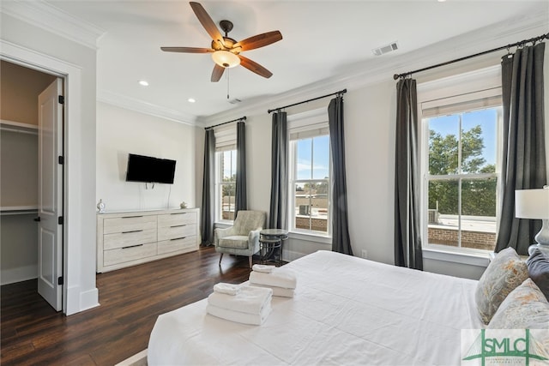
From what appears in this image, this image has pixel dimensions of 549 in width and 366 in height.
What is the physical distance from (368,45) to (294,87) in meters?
1.38

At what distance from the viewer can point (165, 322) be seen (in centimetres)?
128

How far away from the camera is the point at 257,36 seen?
202 cm

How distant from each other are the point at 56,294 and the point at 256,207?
2954mm

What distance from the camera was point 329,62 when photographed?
3107 millimetres

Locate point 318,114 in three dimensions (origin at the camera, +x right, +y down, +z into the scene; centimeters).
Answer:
(73, -114, 395)

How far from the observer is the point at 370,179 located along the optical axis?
3256 mm

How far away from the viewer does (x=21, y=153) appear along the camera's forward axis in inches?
131

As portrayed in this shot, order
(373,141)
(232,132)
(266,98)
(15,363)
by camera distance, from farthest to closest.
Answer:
(232,132)
(266,98)
(373,141)
(15,363)

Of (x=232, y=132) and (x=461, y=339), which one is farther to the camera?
(x=232, y=132)

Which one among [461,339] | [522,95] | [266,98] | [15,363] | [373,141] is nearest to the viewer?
[461,339]

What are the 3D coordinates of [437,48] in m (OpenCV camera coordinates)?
(1.86, -1.54, 2.72)

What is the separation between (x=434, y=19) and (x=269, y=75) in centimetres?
169

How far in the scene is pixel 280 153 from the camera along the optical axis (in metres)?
4.14

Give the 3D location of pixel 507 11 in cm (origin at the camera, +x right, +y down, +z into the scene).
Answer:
(215, -158, 219)

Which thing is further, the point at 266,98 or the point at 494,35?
the point at 266,98

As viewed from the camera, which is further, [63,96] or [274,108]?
[274,108]

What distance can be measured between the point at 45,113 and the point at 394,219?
4333mm

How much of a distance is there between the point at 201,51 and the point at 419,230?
10.0ft

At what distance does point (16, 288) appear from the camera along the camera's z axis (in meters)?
3.02

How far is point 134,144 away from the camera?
4.50 meters

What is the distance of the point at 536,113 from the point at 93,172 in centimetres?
444

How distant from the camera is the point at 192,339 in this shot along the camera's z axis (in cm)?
111
